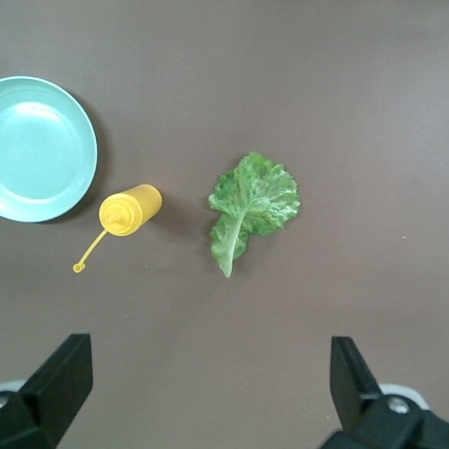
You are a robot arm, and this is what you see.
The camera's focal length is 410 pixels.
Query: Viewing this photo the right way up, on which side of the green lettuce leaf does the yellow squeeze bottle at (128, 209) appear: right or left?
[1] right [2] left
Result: 2
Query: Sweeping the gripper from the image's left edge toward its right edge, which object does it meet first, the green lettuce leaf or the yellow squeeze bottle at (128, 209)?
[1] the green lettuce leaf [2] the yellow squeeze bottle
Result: 2
